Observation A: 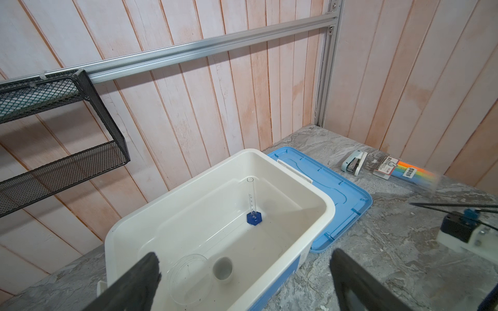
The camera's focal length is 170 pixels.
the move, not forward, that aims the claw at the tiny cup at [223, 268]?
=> 3.9 centimeters left, 26.3 centimeters down.
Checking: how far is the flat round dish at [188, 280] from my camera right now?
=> 38.0 centimeters.
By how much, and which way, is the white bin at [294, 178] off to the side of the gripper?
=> 9.8 centimeters right.
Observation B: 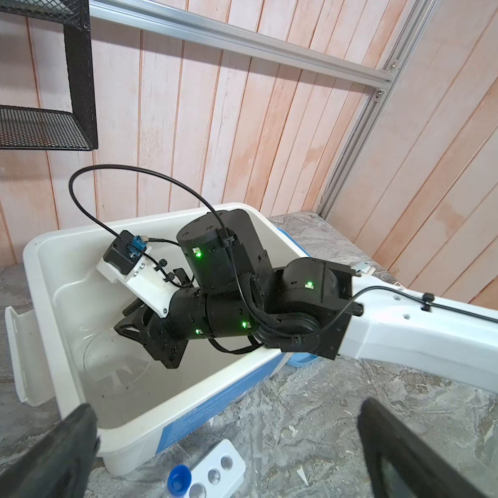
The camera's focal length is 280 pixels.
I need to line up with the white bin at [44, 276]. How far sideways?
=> 18.2 centimeters left.
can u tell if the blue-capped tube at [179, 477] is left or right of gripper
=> Left.
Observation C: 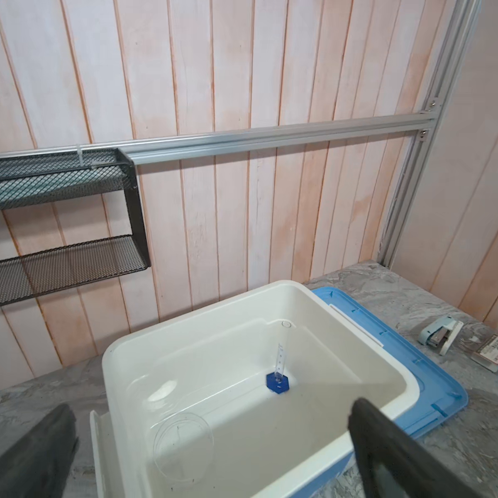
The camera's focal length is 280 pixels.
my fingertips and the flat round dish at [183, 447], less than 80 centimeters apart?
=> Yes.
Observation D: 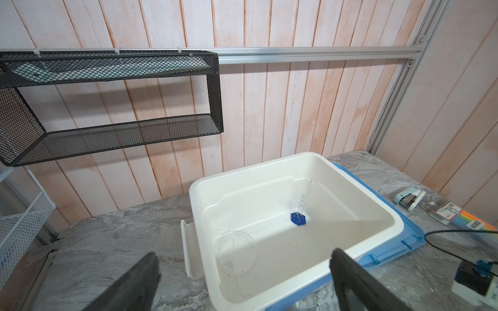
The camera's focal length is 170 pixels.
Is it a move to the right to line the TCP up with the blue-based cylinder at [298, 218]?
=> Yes.
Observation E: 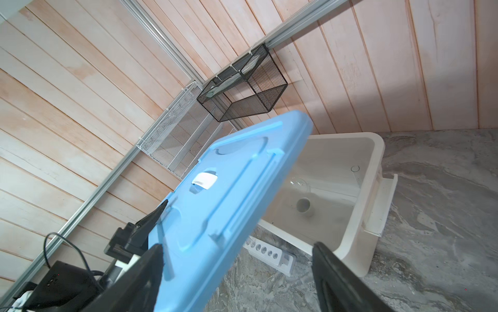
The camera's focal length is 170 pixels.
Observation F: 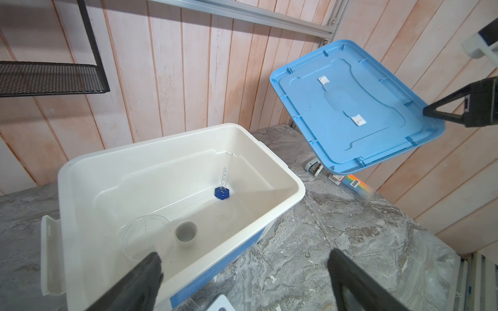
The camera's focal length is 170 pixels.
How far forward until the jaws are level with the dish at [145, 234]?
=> 20.3 centimeters.
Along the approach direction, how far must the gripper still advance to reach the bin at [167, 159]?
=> 26.1 centimeters.
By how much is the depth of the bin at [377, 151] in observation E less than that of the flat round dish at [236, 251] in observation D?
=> 12.4 centimeters.
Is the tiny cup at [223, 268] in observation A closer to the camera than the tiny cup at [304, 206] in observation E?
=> Yes.
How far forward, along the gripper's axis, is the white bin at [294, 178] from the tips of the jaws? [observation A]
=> 21.7 centimeters.
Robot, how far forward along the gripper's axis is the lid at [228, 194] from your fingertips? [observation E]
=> 8.5 centimeters.
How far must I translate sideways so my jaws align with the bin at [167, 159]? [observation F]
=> 15.3 centimeters left.
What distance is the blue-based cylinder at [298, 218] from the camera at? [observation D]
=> 48.6 centimeters.
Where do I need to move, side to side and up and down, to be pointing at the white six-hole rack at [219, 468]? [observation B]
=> 0.5 centimeters left, 23.7 centimeters down.
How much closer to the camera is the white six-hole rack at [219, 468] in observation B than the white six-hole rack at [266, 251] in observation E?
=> 16.6 centimeters.
